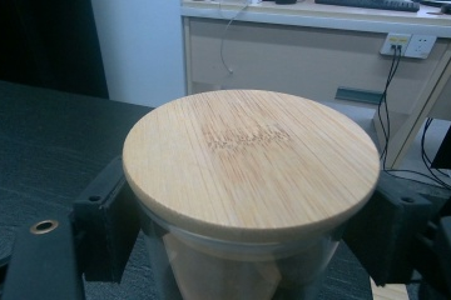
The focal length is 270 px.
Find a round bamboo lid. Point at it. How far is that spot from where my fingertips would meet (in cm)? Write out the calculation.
Where the fingertips would meet: pixel (232, 165), depth ~ 11.2 cm
Round bamboo lid: pixel (251, 165), depth ~ 6.9 cm
Forward = object depth - fingertip depth = 6.9 - 11.2 = -4.3 cm
Right of the fingertips ~ 0.1 cm
Down from the fingertips ~ -0.3 cm
Total distance = sqrt(forward**2 + right**2 + down**2) = sqrt((-4.3)**2 + 0.1**2 + (-0.3)**2) = 4.3 cm
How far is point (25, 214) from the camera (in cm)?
17.9
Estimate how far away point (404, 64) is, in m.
1.191
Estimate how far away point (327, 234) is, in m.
0.060
